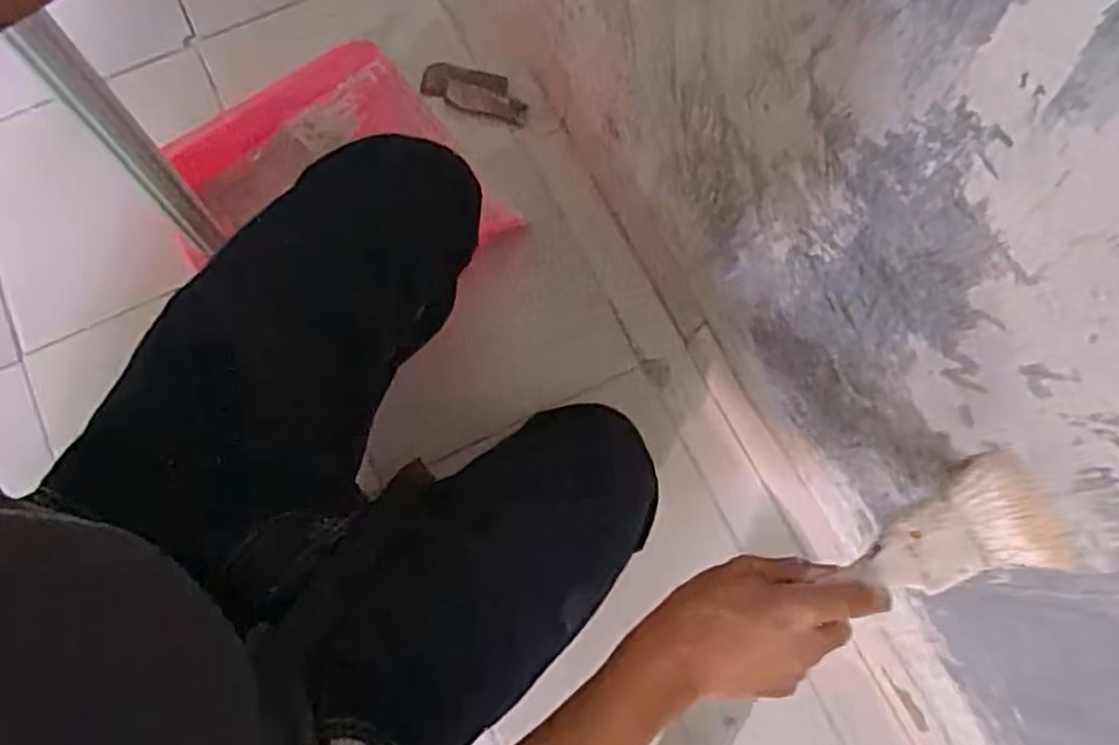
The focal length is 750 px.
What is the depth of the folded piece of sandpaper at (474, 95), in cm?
90.2
